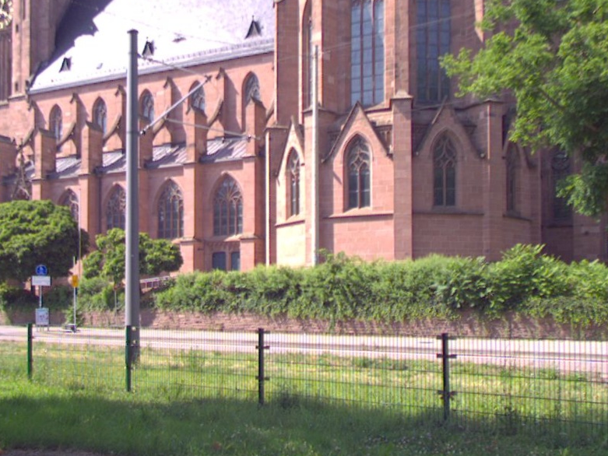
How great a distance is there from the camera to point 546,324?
3004 centimetres

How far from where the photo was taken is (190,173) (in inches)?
2262

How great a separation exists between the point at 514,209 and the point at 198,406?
3706cm

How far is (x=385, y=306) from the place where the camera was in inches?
1322

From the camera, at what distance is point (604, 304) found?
29657 mm

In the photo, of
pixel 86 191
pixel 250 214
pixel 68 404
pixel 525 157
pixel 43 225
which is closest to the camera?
pixel 68 404

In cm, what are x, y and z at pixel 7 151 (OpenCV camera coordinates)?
(-2624, -667, 6677)

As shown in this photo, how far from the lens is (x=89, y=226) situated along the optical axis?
61258mm

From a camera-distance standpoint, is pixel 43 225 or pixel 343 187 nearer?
pixel 343 187

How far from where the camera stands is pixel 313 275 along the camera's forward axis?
35.9m

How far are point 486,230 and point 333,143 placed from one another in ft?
30.2

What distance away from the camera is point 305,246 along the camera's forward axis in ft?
140

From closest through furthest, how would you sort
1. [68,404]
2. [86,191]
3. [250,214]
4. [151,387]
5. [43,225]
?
[68,404]
[151,387]
[43,225]
[250,214]
[86,191]

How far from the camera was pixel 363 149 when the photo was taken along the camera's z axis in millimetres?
42427

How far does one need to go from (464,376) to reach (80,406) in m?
9.24

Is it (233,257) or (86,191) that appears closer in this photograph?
(233,257)

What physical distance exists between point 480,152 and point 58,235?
25.1 meters

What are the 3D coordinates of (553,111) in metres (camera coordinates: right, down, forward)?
(10.36, -4.69, 34.50)

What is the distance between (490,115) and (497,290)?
46.3ft

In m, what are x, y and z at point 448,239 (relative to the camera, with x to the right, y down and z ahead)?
(7.36, 0.62, 41.27)

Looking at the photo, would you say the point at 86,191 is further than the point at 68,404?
Yes

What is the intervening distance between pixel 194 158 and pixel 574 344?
3517 centimetres

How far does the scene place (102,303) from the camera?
1737 inches
